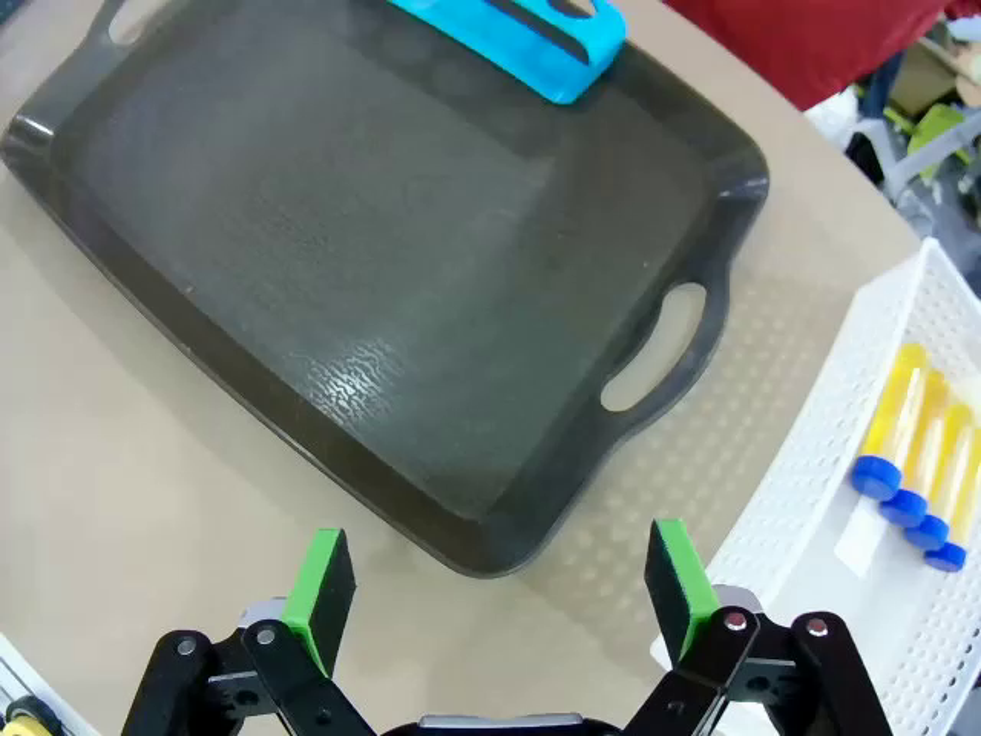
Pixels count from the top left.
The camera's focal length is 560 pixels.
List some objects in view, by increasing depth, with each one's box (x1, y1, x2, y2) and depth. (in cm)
white plastic basket: [708, 241, 981, 736], 20.6 cm
yellow tube with blue cap: [880, 370, 952, 527], 26.4 cm
yellow tube with blue cap: [851, 343, 929, 501], 26.5 cm
yellow tube with blue cap: [904, 403, 975, 550], 27.9 cm

